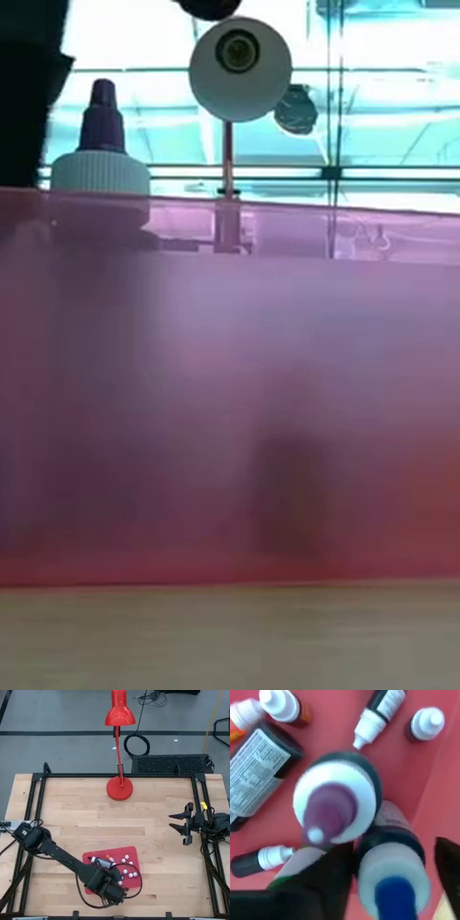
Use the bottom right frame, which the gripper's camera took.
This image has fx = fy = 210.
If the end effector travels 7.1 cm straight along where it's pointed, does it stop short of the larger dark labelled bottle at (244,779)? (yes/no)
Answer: No
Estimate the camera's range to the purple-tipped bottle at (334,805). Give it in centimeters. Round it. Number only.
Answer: 6
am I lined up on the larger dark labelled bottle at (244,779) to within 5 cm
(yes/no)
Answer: No
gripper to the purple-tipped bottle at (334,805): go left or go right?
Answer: left
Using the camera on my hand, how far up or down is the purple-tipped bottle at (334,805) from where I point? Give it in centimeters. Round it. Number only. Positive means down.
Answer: -3
